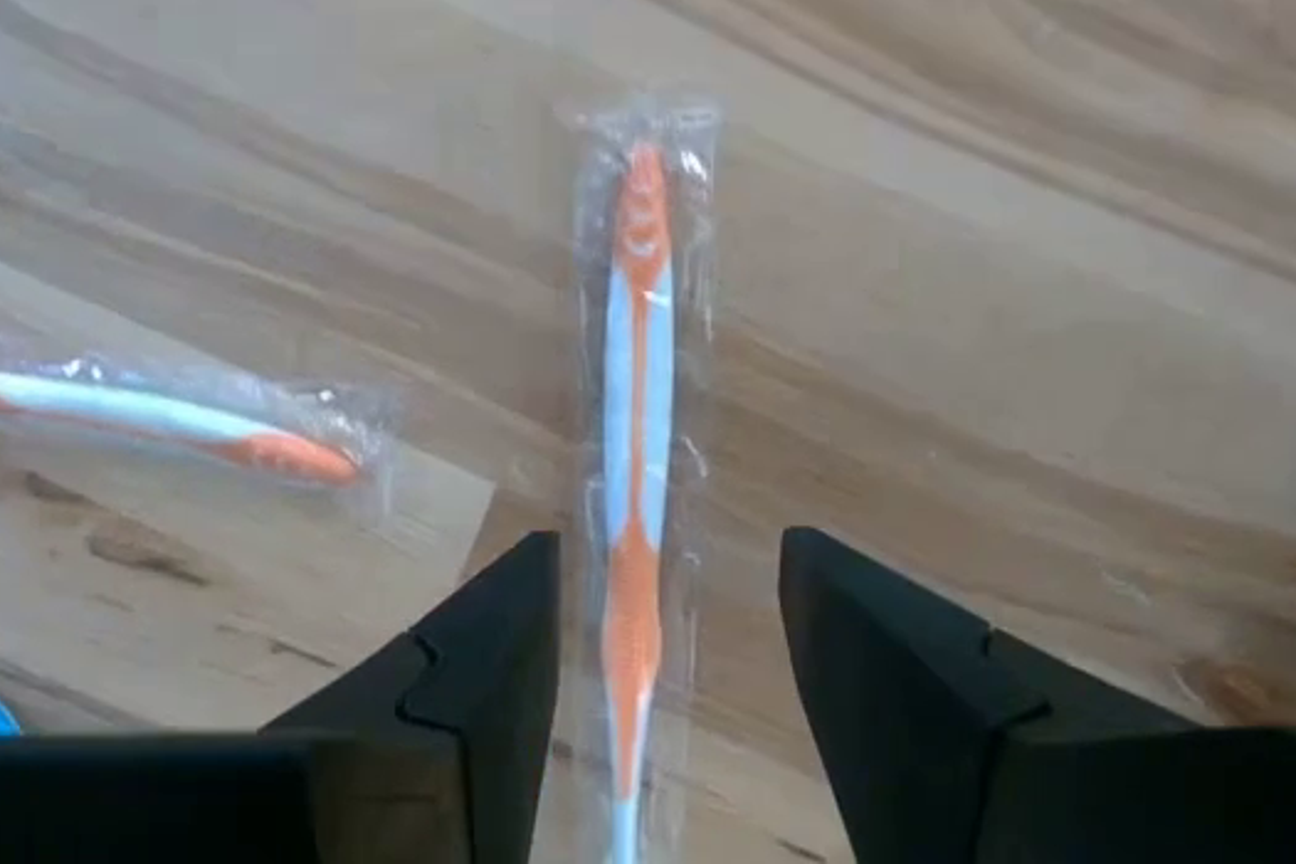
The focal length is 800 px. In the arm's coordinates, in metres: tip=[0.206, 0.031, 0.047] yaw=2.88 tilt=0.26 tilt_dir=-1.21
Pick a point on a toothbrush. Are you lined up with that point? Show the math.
Toothbrush: at (638, 349)
Spot straight below the gripper: (704, 464)
Gap right in the image: about -0.015 m
Gap up in the image: about 0.024 m
Image right, in the arm's axes = (cos(yaw), sin(yaw)) = (cos(2.88), sin(2.88)) = (-0.966, 0.259)
Image up, in the arm's axes = (-sin(yaw), cos(yaw)) = (-0.259, -0.966)
Move = gap right * image right + gap up * image up = -0.015 * (-0.966, 0.259) + 0.024 * (-0.259, -0.966) = (0.008, -0.027) m
New position = tip + move = (0.206, 0.031) + (0.008, -0.027) = (0.214, 0.004) m
Distance to move = sqrt(0.008^2 + (-0.027)^2) = 0.028 m
Lined up (within 0.02 m)? 0.028 >= 0.02, so no
